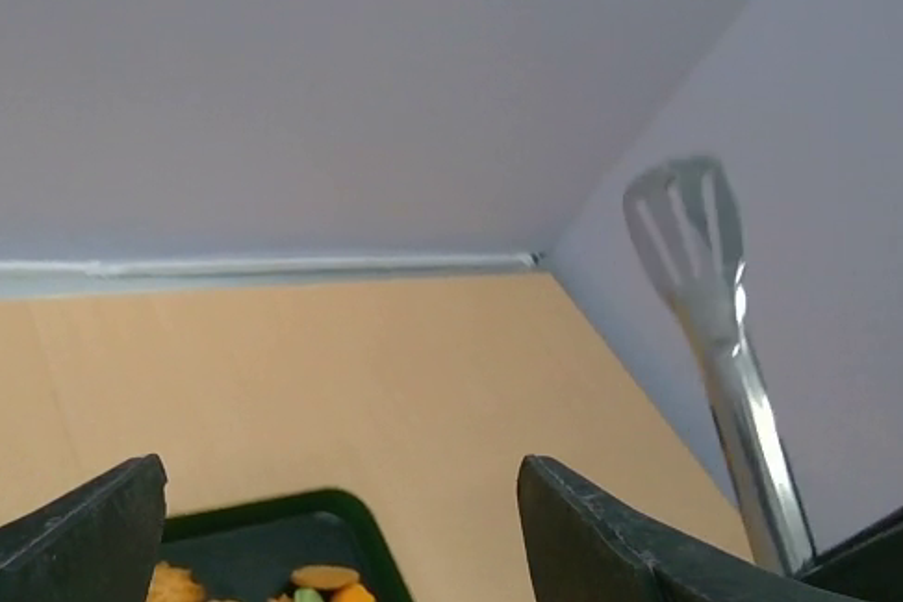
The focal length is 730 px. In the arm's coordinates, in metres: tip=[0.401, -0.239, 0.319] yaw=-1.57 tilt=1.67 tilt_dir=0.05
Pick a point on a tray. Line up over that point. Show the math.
Tray: at (241, 551)
Going straight down, the gripper lands: below the image
Gap right in the image ≈ 0.048 m
Gap up in the image ≈ 0.165 m
Image right, in the arm's axes = (cos(yaw), sin(yaw)) = (cos(-1.57), sin(-1.57)) = (0.001, -1.000)
Image up, in the arm's axes = (-sin(yaw), cos(yaw)) = (1.000, 0.001)
Move = gap right · image right + gap up · image up = 0.048 · (0.001, -1.000) + 0.165 · (1.000, 0.001) = (0.165, -0.048) m
Goal = tip + move = (0.401, -0.239) + (0.165, -0.048) = (0.566, -0.287) m
Length of the move = √(0.165² + (-0.048)²) = 0.172 m
Lined up before moving (within 0.02 m)? 0.172 ≥ 0.02, so no
